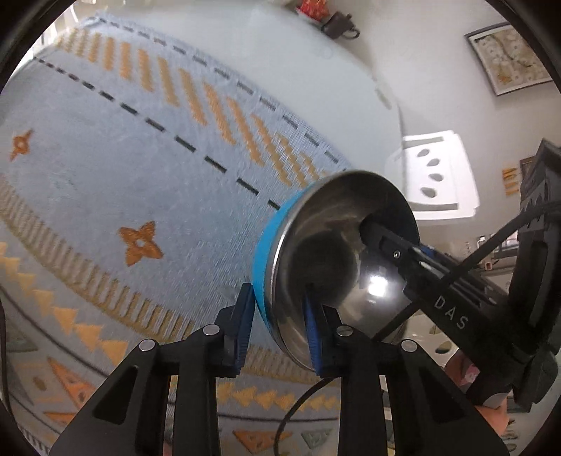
Estimate the true distance between pixel <342, 131> and pixel <196, 225>. [centimeters] No need to be exact.
Answer:
29
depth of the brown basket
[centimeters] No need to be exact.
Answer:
not in this picture
